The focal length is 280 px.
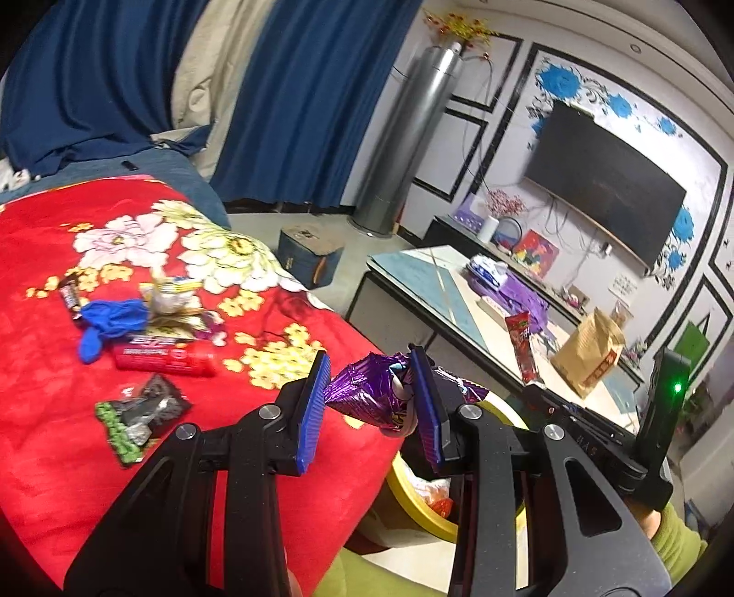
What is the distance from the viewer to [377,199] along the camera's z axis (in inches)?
91.30

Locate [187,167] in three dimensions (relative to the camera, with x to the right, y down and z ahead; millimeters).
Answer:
(-751, -525, 925)

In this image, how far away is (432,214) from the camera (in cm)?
244.3

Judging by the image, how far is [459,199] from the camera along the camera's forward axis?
2.24m

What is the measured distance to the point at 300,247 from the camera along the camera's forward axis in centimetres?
127.3

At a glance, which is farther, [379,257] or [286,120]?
[286,120]

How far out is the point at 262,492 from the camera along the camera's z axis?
0.05m

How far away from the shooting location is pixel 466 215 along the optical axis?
2.12 m

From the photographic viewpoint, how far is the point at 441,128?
2.13 meters

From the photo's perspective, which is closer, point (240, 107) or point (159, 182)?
point (159, 182)

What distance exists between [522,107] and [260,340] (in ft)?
8.25

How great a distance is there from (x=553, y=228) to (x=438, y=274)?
4.624ft

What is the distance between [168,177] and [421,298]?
3.212ft

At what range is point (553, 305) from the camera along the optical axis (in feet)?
5.04

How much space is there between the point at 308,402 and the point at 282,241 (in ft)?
4.45

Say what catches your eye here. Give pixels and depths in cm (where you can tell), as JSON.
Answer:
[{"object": "blue box", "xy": [308, 257], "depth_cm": 128.9}, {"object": "red tube packet", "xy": [165, 361], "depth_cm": 17.9}, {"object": "blue glove", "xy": [110, 322]}, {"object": "red flowered blanket", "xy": [55, 459]}, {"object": "dark bar wrapper", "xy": [69, 294]}, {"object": "crumpled purple foil wrapper", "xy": [363, 395], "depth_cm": 11.6}]

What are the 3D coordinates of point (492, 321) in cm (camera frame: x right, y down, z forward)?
(42.0, 9.7, 88.0)

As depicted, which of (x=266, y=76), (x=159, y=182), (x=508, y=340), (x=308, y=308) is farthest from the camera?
(x=266, y=76)
